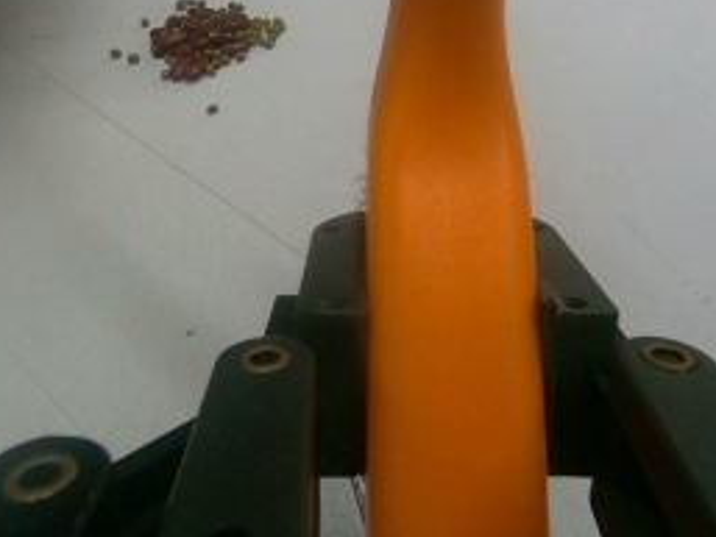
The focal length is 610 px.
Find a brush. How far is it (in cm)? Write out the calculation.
Position in the image: (452, 173)
Edges: (369, 228), (530, 228)
Size in the image = 530 − 369 = 161 px
Actual size ≈ 2.3 cm
Distance = focal length × actual size / size in the image = 610 × 2.3 / 161 = 8.7 cm
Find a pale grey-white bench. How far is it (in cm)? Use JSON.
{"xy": [689, 146], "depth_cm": 24.5}
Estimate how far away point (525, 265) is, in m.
0.082
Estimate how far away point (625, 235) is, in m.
0.222
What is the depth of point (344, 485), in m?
0.178
